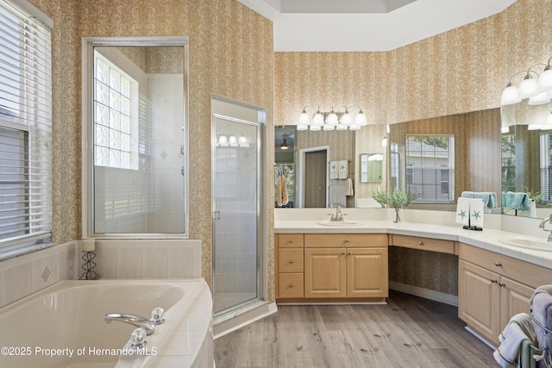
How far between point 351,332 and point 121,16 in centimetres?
312

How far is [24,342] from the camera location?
1609 mm

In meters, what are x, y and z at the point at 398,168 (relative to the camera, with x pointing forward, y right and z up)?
(3.48, 1.41, 0.18)

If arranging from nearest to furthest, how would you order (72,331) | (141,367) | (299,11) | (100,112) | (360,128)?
(141,367) → (72,331) → (100,112) → (299,11) → (360,128)

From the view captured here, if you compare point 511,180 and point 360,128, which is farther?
point 360,128

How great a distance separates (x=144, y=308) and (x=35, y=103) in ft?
4.92

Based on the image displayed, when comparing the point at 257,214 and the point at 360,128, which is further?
the point at 360,128

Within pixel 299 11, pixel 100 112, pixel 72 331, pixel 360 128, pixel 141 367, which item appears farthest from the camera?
pixel 360 128

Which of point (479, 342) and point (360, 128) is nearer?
point (479, 342)

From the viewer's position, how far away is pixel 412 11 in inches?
109

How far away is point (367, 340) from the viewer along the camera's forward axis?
242 centimetres

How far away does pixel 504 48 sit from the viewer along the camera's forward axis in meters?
2.79

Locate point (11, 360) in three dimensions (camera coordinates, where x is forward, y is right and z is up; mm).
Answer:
(1501, -1314, -879)

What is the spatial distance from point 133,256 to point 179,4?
195cm

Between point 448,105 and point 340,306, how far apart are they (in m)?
2.39

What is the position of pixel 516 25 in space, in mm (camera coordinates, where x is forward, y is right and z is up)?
(2652, 2110, 1394)

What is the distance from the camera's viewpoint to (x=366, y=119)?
3.61 meters

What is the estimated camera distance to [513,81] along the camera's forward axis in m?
2.67

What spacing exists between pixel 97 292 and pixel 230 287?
1087 mm

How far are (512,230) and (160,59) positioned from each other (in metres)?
3.32

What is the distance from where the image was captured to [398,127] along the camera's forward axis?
3.49 meters

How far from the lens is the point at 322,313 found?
2.93 metres

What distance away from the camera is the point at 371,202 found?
11.7 feet
